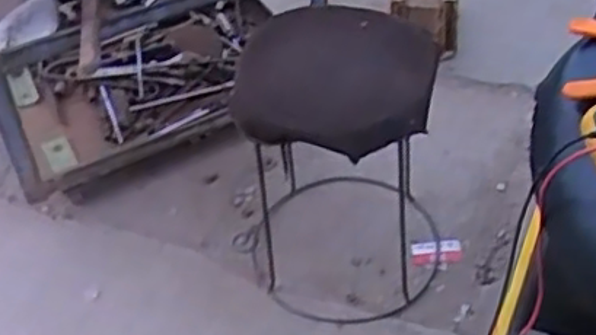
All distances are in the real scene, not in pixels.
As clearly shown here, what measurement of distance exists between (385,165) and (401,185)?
5.0 centimetres

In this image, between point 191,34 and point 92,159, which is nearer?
point 92,159

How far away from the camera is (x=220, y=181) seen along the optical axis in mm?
1664

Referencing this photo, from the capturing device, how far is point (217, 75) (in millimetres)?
1751

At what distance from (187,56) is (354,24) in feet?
1.861

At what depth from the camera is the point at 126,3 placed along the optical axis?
1451 mm

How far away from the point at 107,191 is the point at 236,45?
0.439 metres

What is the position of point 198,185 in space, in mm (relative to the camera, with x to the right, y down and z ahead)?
(-192, 35, 1657)

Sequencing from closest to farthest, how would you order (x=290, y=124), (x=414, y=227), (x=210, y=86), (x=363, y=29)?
(x=290, y=124) → (x=363, y=29) → (x=414, y=227) → (x=210, y=86)

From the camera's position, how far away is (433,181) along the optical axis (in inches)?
64.34

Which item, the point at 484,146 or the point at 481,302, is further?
the point at 484,146

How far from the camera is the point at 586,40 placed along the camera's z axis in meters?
0.800

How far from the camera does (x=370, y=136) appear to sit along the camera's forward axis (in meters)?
1.167

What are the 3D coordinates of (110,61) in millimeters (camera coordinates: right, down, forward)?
(-387, -218, 1770)

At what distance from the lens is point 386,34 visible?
130.8 cm

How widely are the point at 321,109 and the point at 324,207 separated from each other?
0.523 meters

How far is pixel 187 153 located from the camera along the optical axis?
1681 mm

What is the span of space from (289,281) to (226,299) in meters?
0.118

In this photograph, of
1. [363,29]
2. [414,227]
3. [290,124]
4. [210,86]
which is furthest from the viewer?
[210,86]

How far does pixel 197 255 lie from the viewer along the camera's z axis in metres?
1.529

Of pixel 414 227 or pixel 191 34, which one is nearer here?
pixel 414 227

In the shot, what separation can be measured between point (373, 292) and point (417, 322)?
0.305ft

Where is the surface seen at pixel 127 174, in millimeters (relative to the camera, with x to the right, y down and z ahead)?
(-328, 13, 1648)
